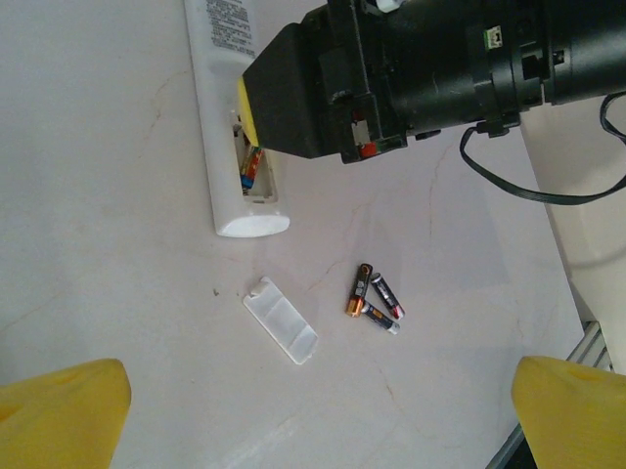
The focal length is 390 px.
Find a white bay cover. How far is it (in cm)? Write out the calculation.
Position in the image: (281, 320)
Edges: (268, 332), (295, 310)
Span in the image = sqrt((295 - 268)^2 + (332 - 310)^2) = 35 px
Physical span: about 2.4 cm
Distance from the camera = focal length * physical span / span in the image = 390 * 2.4 / 35 = 26.7 cm
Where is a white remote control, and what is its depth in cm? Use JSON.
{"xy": [227, 117], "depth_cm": 23.8}
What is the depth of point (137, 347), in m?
0.197
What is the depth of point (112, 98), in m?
0.215
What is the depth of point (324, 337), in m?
0.273
